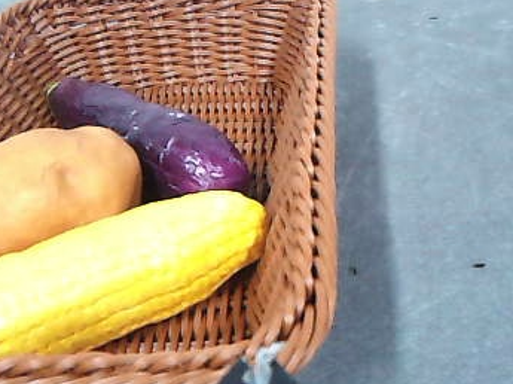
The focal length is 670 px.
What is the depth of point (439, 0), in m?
0.477
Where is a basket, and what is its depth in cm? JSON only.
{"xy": [234, 48], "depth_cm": 39.6}
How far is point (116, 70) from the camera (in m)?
0.410
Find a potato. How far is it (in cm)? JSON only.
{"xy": [36, 185], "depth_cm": 24.6}
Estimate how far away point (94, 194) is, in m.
0.256
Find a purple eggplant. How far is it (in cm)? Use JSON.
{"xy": [188, 157], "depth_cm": 28.0}
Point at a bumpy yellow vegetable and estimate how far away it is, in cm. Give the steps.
Location: (125, 271)
Edges: (72, 229), (113, 338)
Apparent size = sqrt((113 - 72)^2 + (338 - 229)^2) = 116 px
Physical size: about 4.2 cm
Distance = focal length * physical size / apparent size = 670 * 4.2 / 116 = 24.3 cm
